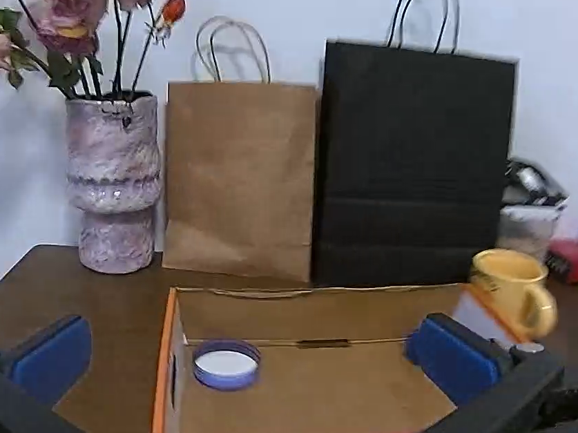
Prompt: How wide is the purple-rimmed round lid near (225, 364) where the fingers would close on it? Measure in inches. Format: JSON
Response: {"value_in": 2.5}

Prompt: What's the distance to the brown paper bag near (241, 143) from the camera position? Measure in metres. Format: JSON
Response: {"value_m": 0.697}

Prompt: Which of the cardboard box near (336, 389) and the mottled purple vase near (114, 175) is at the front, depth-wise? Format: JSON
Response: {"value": "cardboard box"}

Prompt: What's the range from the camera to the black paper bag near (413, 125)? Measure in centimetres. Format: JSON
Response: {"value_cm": 63.7}

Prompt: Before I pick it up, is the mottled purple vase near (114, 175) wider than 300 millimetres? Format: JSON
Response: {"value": false}

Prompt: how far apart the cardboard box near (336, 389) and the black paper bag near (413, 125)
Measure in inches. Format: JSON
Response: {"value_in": 13.6}

